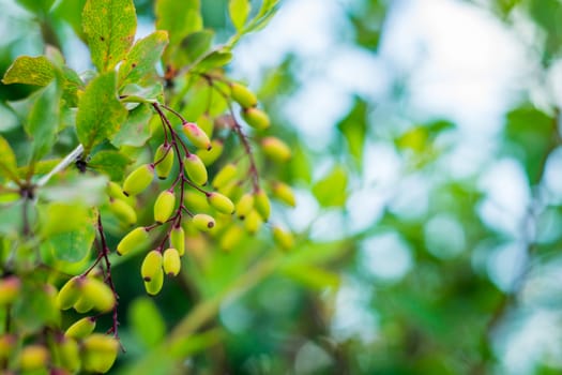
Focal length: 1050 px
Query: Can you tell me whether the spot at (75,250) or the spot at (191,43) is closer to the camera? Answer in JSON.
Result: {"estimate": "spot at (75,250)"}
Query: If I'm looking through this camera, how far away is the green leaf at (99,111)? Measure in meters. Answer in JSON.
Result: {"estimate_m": 0.275}
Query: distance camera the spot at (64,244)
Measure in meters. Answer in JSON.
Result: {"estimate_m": 0.278}
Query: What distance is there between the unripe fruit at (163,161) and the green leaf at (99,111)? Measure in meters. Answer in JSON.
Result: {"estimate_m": 0.033}
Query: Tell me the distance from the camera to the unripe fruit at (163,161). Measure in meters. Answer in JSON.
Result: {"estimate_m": 0.302}
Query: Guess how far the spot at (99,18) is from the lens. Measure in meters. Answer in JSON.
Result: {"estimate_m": 0.297}
